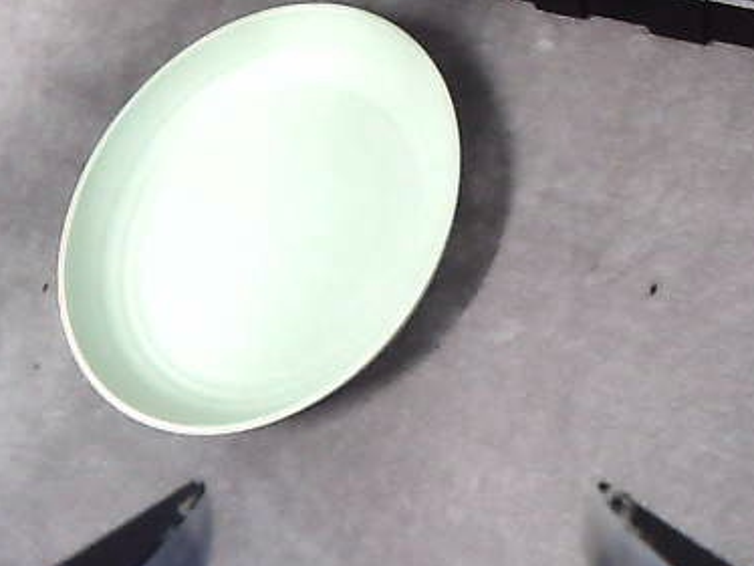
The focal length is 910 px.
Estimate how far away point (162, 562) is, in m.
0.106
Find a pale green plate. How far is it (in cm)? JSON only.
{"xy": [265, 200], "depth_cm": 41.5}
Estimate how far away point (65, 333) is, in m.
0.445
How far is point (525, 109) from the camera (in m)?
0.376
